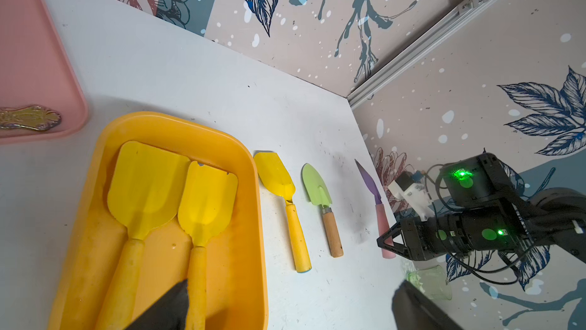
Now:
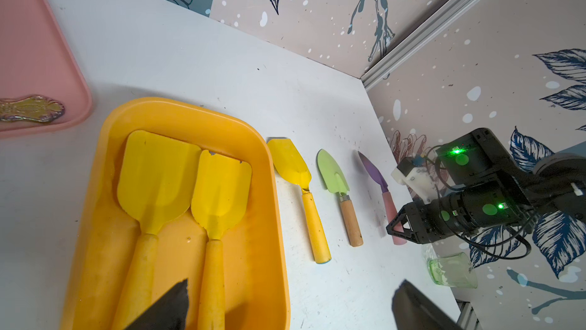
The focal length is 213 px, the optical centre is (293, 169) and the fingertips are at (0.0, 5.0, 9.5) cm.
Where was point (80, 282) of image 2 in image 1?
[69, 281]
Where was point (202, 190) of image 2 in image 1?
[189, 199]
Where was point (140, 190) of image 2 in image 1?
[130, 197]
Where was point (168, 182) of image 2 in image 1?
[157, 191]
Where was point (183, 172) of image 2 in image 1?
[171, 181]
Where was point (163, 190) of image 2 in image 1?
[151, 198]
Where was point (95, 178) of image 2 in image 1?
[88, 185]
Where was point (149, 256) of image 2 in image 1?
[135, 260]
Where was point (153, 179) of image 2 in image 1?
[142, 187]
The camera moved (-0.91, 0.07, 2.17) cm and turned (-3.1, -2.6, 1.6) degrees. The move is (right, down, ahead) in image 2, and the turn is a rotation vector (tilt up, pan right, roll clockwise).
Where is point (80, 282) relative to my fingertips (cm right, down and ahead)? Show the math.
Same point in image 1: (69, 281)
Lens distortion: small
With the camera's turn undone = (69, 281) rotated by (3.1, 2.6, -1.6) degrees = (97, 268)
Parallax in x = 97 - 80 = 17 px
Pixels from centre = 97 - 293 = -196 px
Depth = (focal length * move right - pixels from centre * move ahead) / parallax = (213 * (-0.91) - (-196) * 2.17) / 17 = (-193.83 - (-425.32)) / 17 = 231.49 / 17 = 13.6 cm
Right of the camera ≈ -13.7 cm
Down from the camera ≈ 6.8 cm
Offset = (right, down, depth) - fingertips = (-13.7, 6.8, 13.6) - (0.0, 5.0, 9.5) = (-13.7, 1.8, 4.1) cm
Is that point where the fingertips would close? no
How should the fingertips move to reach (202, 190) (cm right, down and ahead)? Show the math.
Same point in image 1: (189, 199)
Lens distortion: small
With the camera's turn undone = (189, 199) rotated by (3.1, 2.6, -1.6) degrees = (202, 190)
Parallax in x = 202 - 202 = 0 px, too small to triangulate
Estimated depth ≈ 24.7 cm
Right of the camera ≈ -10.6 cm
Down from the camera ≈ 2.2 cm
Offset = (right, down, depth) - fingertips = (-10.6, 2.2, 24.7) - (0.0, 5.0, 9.5) = (-10.6, -2.8, 15.2) cm
Is that point where the fingertips would close? no
